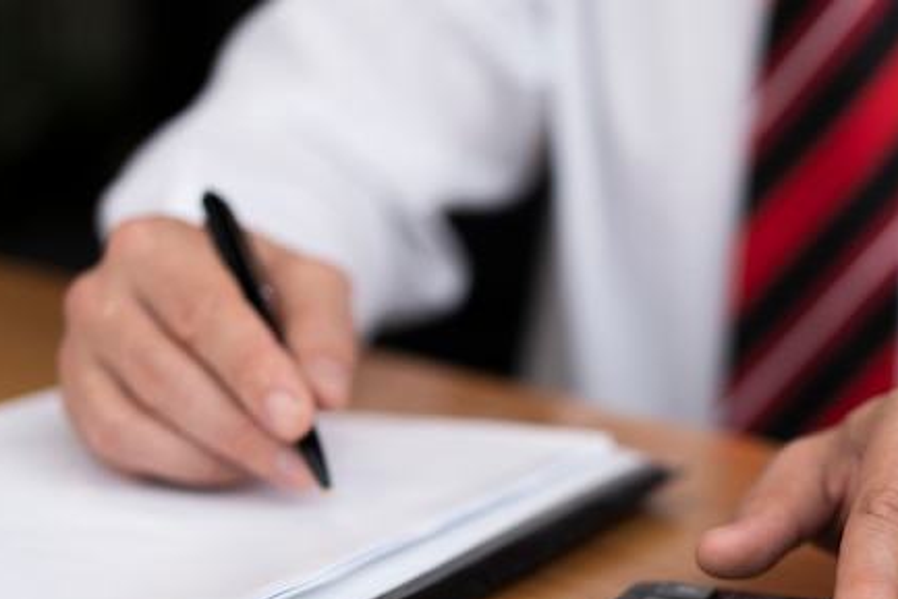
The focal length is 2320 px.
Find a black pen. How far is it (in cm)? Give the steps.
Location: (258, 301)
Edges: (212, 193), (328, 488)
Size in the image = √((328 − 212)² + (488 − 193)²) = 317 px
Real size ≈ 9.7 cm
Distance from the camera = focal length × real size / size in the image = 2320 × 9.7 / 317 = 71.0 cm
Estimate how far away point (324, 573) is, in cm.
58.2
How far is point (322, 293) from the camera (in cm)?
74.0
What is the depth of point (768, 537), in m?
0.605
